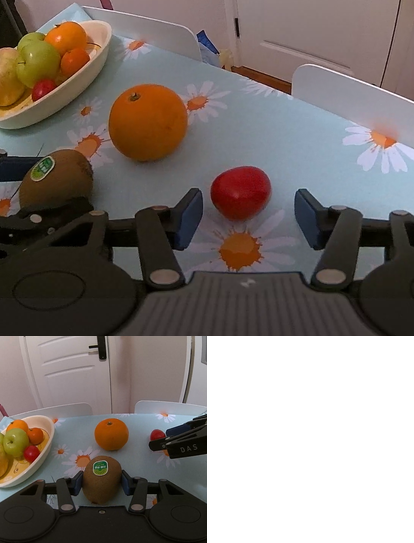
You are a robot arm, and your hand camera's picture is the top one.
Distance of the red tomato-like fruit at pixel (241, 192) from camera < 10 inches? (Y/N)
Y
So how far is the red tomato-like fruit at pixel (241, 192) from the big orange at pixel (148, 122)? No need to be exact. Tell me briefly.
approx 3 inches
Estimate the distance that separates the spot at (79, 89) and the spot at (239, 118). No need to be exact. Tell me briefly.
Straight line: 7 inches.
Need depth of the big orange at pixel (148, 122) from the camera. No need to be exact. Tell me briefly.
7 inches from the camera.
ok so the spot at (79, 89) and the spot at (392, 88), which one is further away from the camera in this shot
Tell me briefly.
Probably the spot at (392, 88).
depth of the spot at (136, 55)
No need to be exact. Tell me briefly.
Somewhere near 12 inches.
